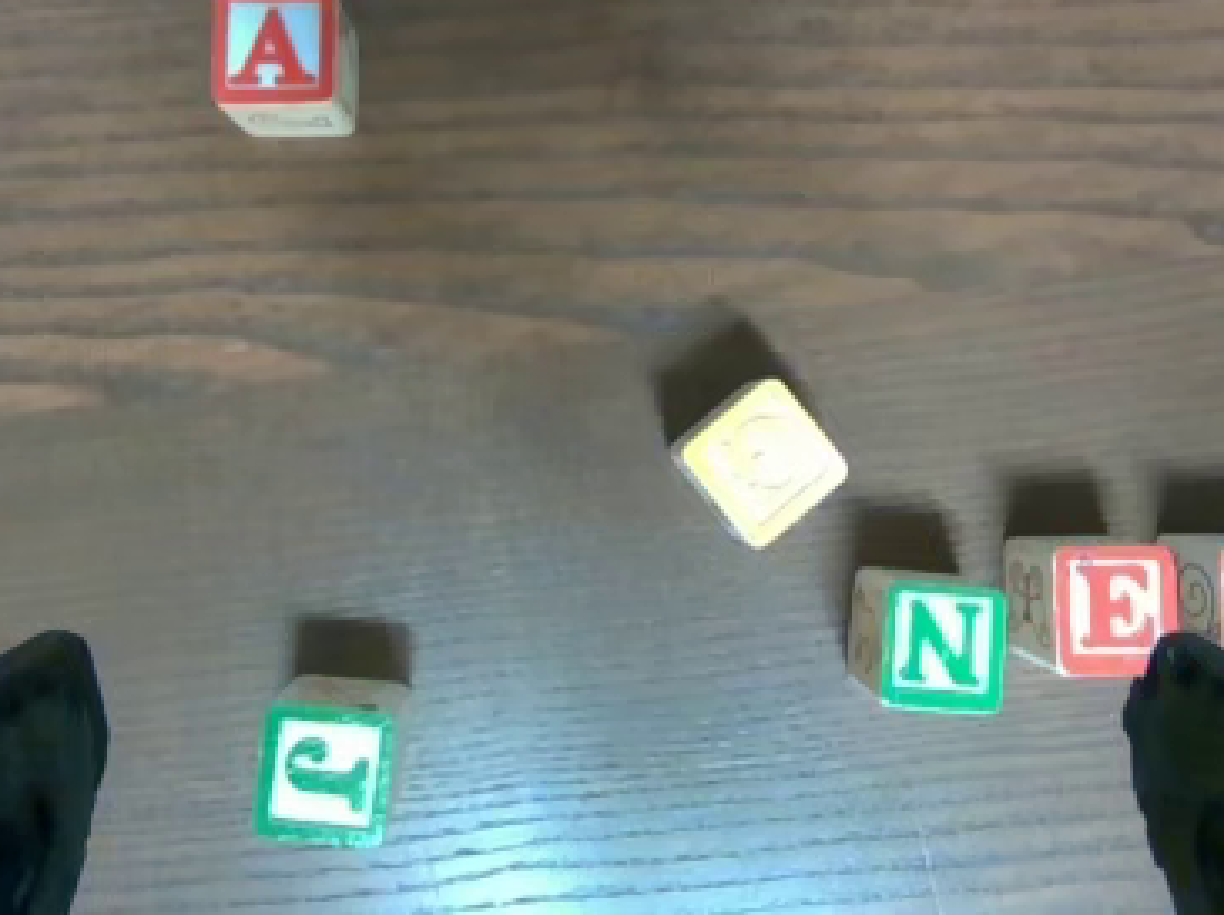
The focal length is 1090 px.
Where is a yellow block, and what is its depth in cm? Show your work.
Position in the image: (762, 460)
Edge pixels: (715, 406), (805, 514)
Span in pixels = √((805 − 715)² + (514 − 406)²) = 141 px
Real span ≈ 3.3 cm
Distance = focal length × real span / span in pixels = 1090 × 3.3 / 141 = 25.5 cm
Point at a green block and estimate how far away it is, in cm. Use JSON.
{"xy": [326, 769], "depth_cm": 24.8}
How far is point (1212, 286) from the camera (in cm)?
30.2
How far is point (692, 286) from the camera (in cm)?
29.5
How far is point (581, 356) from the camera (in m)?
0.292
